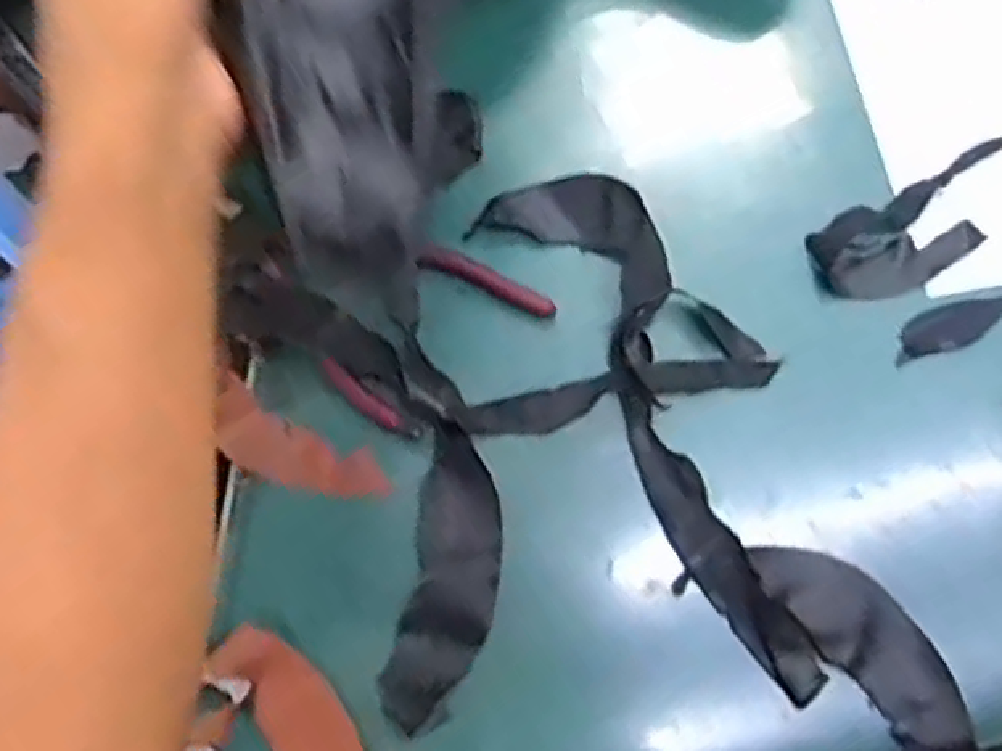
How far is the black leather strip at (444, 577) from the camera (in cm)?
42.0
